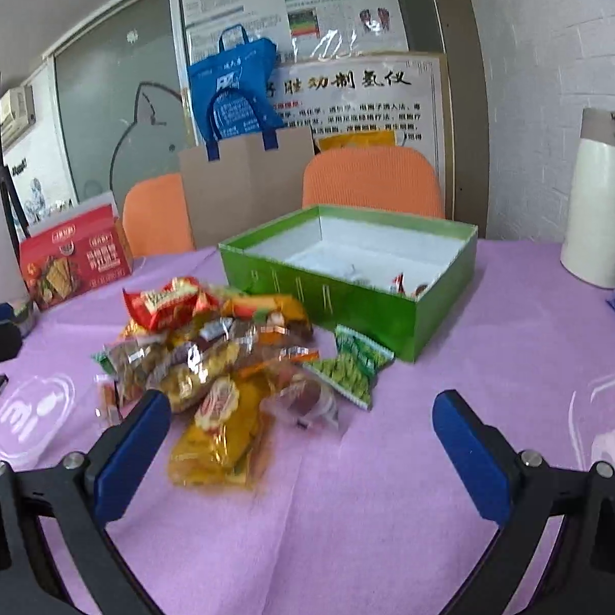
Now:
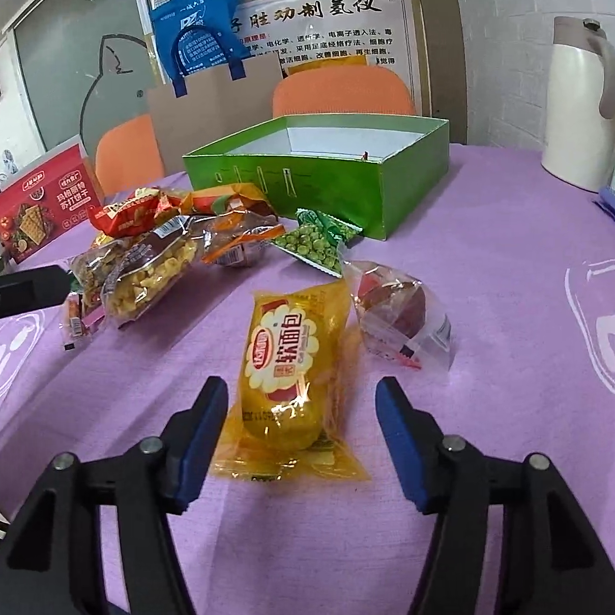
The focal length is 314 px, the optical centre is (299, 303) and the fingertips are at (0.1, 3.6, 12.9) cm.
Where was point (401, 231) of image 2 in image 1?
[427, 353]
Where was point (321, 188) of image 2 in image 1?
[358, 312]
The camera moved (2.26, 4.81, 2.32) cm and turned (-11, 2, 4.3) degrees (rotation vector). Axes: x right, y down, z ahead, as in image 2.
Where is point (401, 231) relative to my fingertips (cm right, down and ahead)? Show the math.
Same point in image 1: (427, 353)
Lens distortion: too large to triangulate
Depth ≈ 25.9 cm
Right of the camera ≈ 8.9 cm
Down from the camera ≈ -6.3 cm
Offset = (right, down, depth) − fingertips = (8.9, -6.3, 25.9) − (0.1, 3.6, 12.9) = (8.8, -9.9, 13.0) cm
Between the fingers? no
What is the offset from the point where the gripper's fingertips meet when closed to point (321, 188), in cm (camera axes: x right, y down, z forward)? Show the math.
Same point in image 1: (358, 312)
Lens distortion: too large to triangulate
Depth ≈ 25.6 cm
Right of the camera ≈ 1.9 cm
Down from the camera ≈ -9.8 cm
Offset = (right, down, depth) − fingertips = (1.9, -9.8, 25.6) − (0.1, 3.6, 12.9) = (1.8, -13.4, 12.7) cm
Between the fingers? no
